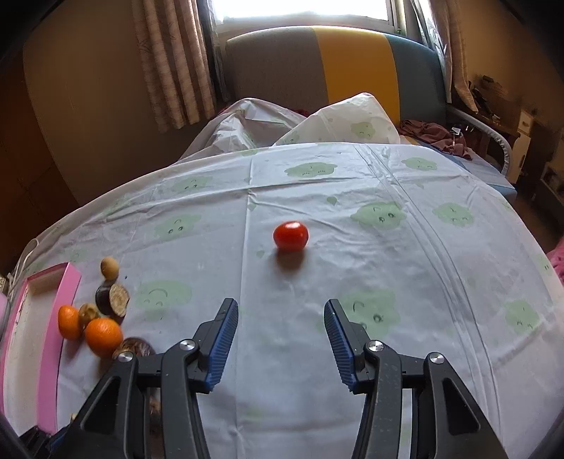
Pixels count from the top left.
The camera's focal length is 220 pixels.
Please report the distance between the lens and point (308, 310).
0.158 m
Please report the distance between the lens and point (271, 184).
0.274 m
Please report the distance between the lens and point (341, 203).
0.234 m
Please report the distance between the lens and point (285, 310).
0.160 m
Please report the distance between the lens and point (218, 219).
0.242 m
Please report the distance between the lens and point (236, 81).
0.680 m
